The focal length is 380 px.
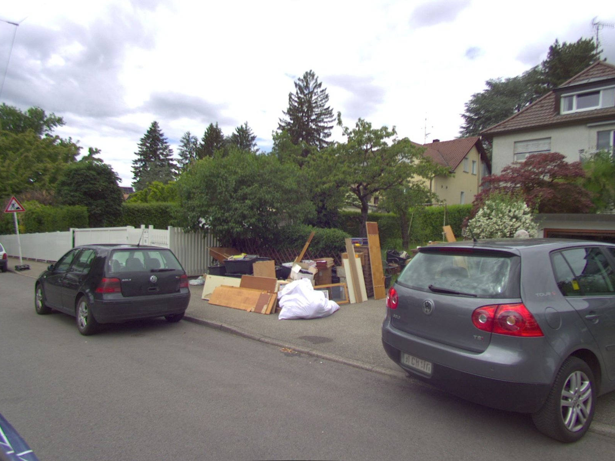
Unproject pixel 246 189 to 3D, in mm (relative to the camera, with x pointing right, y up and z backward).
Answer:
(-1579, 1016, -9853)

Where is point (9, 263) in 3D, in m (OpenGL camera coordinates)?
(-17.13, -1.87, -21.60)

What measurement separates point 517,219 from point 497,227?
0.64 meters

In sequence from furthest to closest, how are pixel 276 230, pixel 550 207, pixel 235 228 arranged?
pixel 550 207 > pixel 276 230 > pixel 235 228

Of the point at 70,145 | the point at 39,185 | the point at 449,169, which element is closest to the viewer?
the point at 449,169

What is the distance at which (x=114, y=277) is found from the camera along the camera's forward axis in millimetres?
5809

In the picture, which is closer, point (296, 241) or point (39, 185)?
point (296, 241)

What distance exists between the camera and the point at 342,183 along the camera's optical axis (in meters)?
13.4

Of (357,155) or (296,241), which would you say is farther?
(357,155)

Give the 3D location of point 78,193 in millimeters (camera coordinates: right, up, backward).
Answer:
(-16328, 2549, -26869)

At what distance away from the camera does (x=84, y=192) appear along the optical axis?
27.8 m

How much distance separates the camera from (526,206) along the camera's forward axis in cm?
1050

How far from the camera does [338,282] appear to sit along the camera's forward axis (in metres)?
8.14

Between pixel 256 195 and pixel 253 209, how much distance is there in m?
0.39

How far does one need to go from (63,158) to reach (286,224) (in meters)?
35.6

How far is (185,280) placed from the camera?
22.2 ft

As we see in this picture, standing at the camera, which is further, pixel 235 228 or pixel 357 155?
pixel 357 155

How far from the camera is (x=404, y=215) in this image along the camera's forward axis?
60.3 ft

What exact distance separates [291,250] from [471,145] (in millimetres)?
33321

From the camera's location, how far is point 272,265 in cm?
872

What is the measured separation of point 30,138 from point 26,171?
3955 millimetres

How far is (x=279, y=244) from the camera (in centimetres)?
1084

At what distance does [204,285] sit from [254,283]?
1648mm
